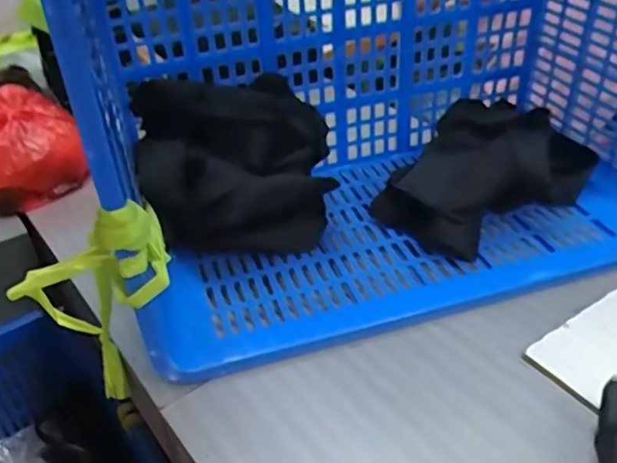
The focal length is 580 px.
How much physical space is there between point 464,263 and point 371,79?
284 millimetres

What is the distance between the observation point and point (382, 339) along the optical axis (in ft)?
1.903

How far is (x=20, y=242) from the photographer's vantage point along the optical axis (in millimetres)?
748

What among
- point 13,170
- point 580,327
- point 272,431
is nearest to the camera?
point 272,431

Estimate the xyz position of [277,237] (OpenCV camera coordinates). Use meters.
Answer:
(-0.038, 0.007, 0.707)

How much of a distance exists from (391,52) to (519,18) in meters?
0.179

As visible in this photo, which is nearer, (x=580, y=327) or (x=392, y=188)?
(x=580, y=327)

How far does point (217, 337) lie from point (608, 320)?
0.395m

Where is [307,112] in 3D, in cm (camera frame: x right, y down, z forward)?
(-0.1, -13.9, 68.6)

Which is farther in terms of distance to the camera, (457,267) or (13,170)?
(13,170)

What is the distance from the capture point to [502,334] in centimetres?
58.9

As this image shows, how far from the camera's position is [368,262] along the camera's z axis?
0.680 meters

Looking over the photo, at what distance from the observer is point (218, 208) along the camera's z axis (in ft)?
2.066

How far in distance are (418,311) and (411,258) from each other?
0.275 feet

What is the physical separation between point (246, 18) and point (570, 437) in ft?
1.783

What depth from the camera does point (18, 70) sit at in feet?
3.254

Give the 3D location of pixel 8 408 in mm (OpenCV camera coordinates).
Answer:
(-456, 269, 862)

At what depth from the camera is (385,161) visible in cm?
84.7

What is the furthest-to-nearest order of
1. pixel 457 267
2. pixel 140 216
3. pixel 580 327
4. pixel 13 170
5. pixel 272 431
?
1. pixel 13 170
2. pixel 457 267
3. pixel 580 327
4. pixel 272 431
5. pixel 140 216

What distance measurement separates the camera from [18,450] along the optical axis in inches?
34.80

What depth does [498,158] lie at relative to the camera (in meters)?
0.661

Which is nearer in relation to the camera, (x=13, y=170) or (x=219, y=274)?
(x=219, y=274)

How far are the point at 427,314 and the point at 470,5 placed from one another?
0.420m
